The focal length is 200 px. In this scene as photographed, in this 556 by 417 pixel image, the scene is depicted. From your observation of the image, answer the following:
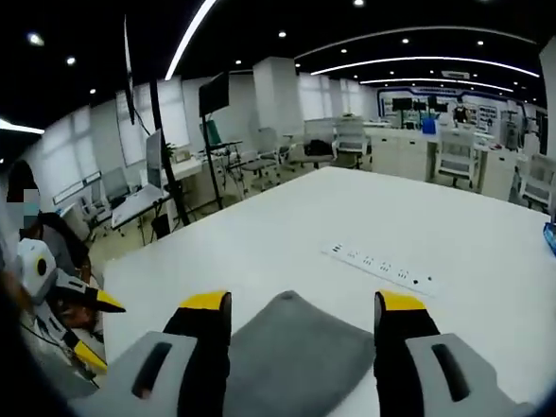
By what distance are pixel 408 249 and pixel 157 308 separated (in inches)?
23.38

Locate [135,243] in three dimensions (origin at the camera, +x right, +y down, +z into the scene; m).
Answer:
(-2.015, 0.490, 2.272)

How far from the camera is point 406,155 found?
2108 millimetres

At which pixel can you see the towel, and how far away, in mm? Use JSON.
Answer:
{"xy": [296, 362], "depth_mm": 225}

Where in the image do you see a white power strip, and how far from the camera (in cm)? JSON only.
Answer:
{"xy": [380, 266], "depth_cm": 36.9}

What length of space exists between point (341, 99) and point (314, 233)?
6.723m

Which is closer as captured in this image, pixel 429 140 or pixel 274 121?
pixel 429 140

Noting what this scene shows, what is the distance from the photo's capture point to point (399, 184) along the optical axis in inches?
28.67

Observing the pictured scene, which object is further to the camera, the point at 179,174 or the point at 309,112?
the point at 309,112

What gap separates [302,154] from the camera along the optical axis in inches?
115.00

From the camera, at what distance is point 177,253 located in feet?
1.782

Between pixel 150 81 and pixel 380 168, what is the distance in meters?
2.706

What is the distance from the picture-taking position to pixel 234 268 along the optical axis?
45.6cm

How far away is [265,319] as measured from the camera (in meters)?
0.307

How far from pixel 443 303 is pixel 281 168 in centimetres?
418.6

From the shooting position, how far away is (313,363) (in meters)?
0.216

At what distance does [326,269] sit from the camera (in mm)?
402

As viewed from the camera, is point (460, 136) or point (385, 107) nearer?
point (460, 136)

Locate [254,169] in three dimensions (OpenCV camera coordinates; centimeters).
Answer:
(-36.0, -59.4, 303.9)
